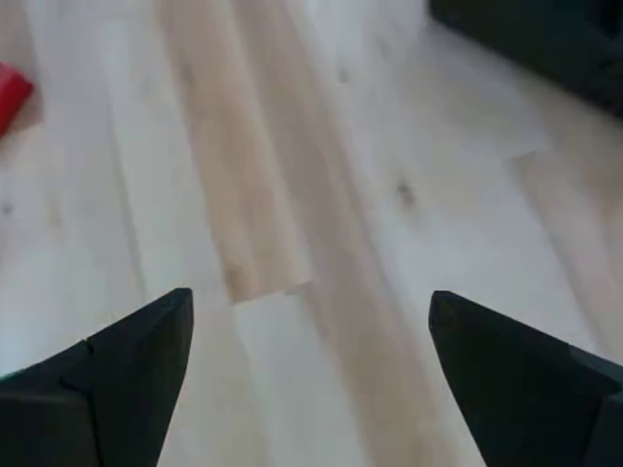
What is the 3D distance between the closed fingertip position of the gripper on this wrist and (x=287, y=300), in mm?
105

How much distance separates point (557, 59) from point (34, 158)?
29.0 centimetres

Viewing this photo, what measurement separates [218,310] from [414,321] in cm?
9.7

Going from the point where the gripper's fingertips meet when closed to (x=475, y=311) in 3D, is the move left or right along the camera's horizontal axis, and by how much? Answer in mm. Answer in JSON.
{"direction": "right", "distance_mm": 35}

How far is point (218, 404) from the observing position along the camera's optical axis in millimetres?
204

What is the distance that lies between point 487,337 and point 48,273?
233 millimetres

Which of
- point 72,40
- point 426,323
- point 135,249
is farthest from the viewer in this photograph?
point 72,40

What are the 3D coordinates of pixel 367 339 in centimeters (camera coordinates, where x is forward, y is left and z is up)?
(20.5, -2.6, -5.1)

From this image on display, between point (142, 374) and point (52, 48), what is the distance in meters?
0.28

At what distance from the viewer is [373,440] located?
0.20 meters

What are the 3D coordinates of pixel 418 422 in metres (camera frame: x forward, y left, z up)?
(0.195, -0.048, -0.086)

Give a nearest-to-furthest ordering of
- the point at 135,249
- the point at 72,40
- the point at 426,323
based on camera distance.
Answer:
the point at 426,323, the point at 135,249, the point at 72,40

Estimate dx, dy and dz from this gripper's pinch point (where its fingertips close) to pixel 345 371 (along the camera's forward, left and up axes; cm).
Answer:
(9.3, -1.5, -4.7)

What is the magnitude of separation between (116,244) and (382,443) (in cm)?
17.1

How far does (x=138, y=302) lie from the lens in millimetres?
219

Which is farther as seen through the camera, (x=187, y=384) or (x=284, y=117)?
(x=284, y=117)

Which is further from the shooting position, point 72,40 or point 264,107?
point 72,40

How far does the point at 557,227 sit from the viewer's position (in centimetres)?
21.0

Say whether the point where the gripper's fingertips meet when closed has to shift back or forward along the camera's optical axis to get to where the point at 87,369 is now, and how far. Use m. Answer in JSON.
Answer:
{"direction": "back", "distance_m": 0.048}

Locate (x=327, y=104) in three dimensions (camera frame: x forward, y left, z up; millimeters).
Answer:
(234, -8, 71)

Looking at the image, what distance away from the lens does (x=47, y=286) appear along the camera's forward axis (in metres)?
0.23

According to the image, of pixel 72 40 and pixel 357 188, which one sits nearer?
pixel 357 188

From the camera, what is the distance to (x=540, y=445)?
0.07 meters

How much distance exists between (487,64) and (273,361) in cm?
19.0

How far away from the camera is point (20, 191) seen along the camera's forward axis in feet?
0.79

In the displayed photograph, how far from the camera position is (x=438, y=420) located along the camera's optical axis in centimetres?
19.5

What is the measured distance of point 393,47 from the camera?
238 millimetres
